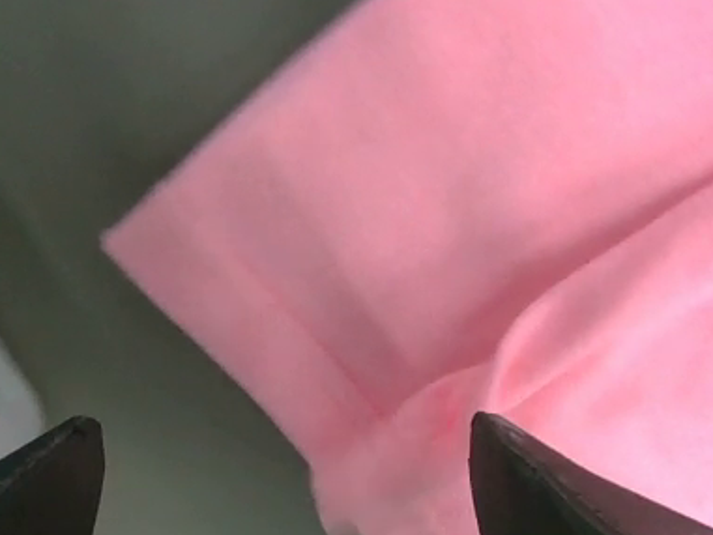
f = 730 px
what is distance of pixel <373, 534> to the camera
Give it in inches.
7.8 in
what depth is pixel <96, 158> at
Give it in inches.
7.4 in
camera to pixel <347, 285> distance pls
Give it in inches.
7.3 in
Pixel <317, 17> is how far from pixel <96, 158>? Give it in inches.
2.6 in
